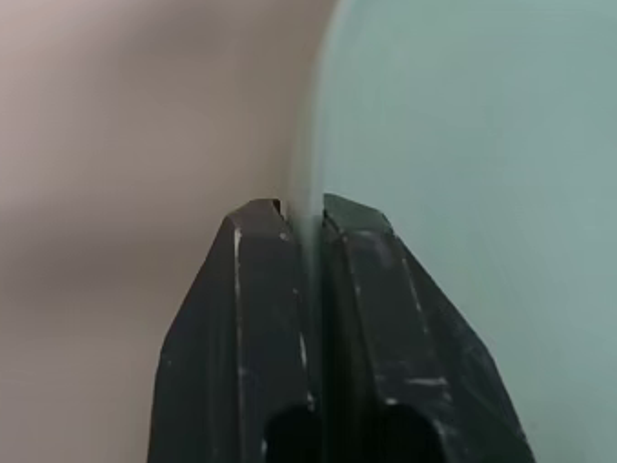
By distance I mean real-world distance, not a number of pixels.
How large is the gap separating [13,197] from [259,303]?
55 mm

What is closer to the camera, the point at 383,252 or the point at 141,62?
the point at 383,252

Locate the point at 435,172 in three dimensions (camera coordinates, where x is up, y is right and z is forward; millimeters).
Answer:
(10, 21, 124)

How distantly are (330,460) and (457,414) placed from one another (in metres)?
0.013

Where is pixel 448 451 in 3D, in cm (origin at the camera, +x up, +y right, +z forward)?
(-1.8, 1.2, 6.4)

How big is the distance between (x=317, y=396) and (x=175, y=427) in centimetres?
1.3

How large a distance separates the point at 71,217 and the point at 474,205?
66mm

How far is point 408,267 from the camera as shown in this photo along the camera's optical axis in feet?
0.261

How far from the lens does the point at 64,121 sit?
116 mm

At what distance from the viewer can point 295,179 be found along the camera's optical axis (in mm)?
96

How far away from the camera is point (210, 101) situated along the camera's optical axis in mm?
126

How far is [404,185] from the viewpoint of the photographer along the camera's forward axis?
0.120 meters

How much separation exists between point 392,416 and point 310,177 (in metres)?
0.036

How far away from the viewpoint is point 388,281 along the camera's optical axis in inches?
3.01

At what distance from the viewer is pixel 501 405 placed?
69mm

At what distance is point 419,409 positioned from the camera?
6.6 cm

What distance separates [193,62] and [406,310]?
0.239 ft

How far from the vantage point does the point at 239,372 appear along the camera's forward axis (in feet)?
0.215

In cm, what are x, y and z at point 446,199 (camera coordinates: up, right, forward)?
(0.6, 2.3, 12.2)
